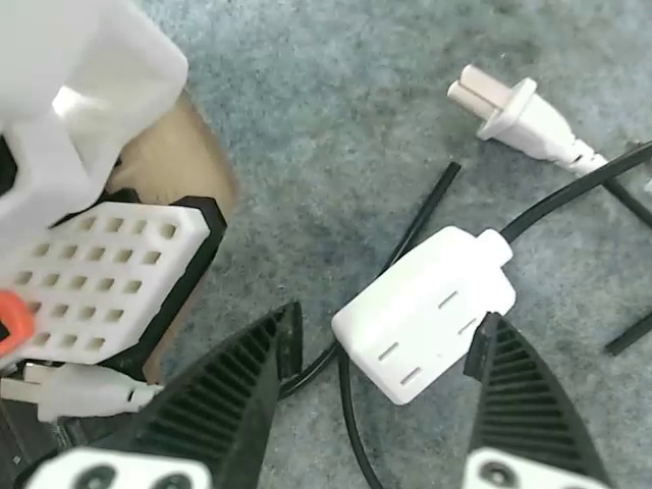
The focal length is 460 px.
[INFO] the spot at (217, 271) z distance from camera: 16.9 centimeters
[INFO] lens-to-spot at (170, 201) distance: 16.9 centimeters
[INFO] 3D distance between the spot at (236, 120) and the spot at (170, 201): 3.8 centimeters
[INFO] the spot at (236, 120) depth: 16.7 centimeters
